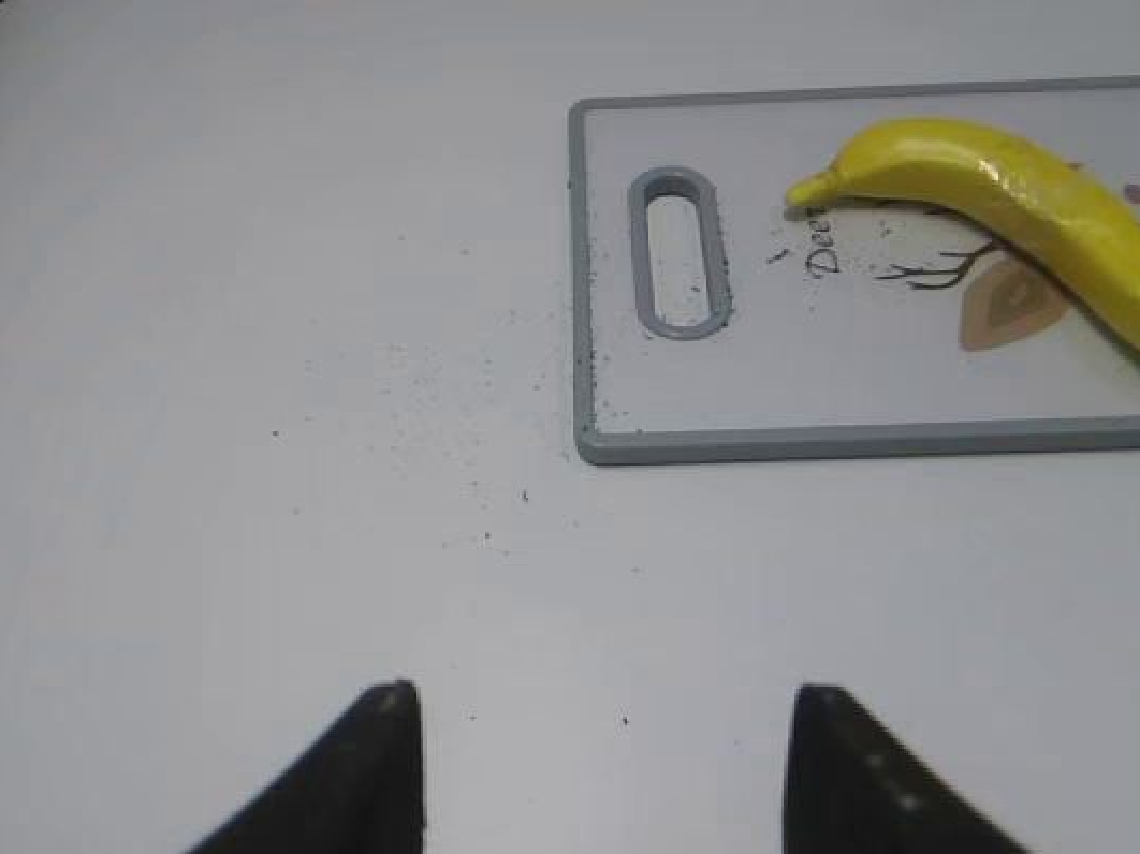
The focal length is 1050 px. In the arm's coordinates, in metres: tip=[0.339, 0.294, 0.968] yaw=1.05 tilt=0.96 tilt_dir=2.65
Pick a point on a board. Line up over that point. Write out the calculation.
Board: pixel (602, 282)
Spot straight below the gripper: below the image
Error right in the image ≈ -0.006 m
Error up in the image ≈ 0.300 m
Image right, in the arm's axes = (cos(yaw), sin(yaw)) = (cos(1.05), sin(1.05)) = (0.498, 0.867)
Image up, in the arm's axes = (-sin(yaw), cos(yaw)) = (-0.867, 0.498)
Move = error right × image right + error up × image up = -0.006 × (0.498, 0.867) + 0.300 × (-0.867, 0.498) = (-0.263, 0.144) m
Target = tip + move = (0.339, 0.294) + (-0.263, 0.144) = (0.076, 0.438) m
Length of the move = √((-0.263)² + 0.144²) = 0.300 m
Lined up already (within 0.02 m)? 0.300 ≥ 0.02, so no
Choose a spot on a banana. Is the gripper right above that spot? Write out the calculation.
Banana: pixel (1029, 202)
Spot straight below the gripper: below the image
Error right in the image ≈ 0.170 m
Error up in the image ≈ 0.304 m
Image right, in the arm's axes = (cos(yaw), sin(yaw)) = (cos(1.05), sin(1.05)) = (0.498, 0.867)
Image up, in the arm's axes = (-sin(yaw), cos(yaw)) = (-0.867, 0.498)
Move = error right × image right + error up × image up = 0.170 × (0.498, 0.867) + 0.304 × (-0.867, 0.498) = (-0.179, 0.299) m
Target = tip + move = (0.339, 0.294) + (-0.179, 0.299) = (0.160, 0.593) m
Length of the move = √((-0.179)² + 0.299²) = 0.348 m
Lined up (within 0.02 m)? 0.348 ≥ 0.02, so no
